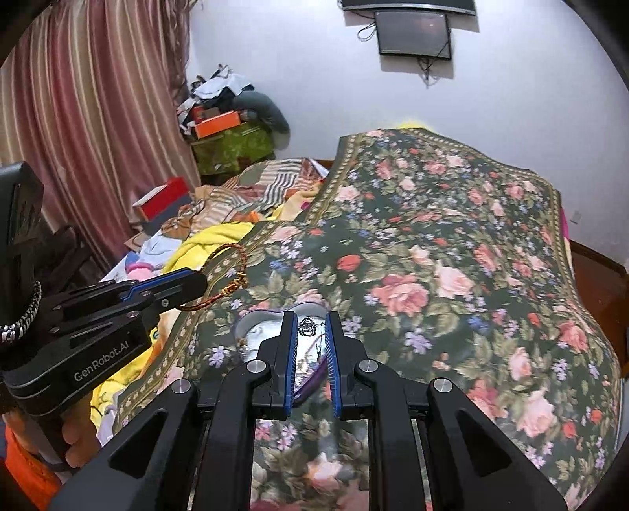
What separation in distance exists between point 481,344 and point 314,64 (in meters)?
1.639

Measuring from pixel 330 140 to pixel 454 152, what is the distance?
107.2cm

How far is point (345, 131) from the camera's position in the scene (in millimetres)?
1415

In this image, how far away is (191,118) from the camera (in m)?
1.370

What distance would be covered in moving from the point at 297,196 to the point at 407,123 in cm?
103.4

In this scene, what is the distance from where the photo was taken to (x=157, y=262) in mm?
651

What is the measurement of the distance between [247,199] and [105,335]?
36.08 inches

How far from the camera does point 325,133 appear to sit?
58.65 inches

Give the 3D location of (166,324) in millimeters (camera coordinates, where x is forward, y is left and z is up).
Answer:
(334, 226, -104)

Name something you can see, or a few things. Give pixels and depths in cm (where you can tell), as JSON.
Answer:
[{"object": "small silver charm", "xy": [308, 326]}, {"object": "heart-shaped tin", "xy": [256, 330], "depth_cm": 24.4}]

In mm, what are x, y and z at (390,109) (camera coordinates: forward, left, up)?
(1173, -495, 889)

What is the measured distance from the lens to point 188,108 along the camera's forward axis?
54.91 inches

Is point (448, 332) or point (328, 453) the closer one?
point (328, 453)

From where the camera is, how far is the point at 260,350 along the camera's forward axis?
9.3 centimetres

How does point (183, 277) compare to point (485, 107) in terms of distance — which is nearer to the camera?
point (183, 277)

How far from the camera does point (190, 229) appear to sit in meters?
0.766

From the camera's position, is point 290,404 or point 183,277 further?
point 183,277

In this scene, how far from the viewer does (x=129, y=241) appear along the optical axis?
104.0 centimetres
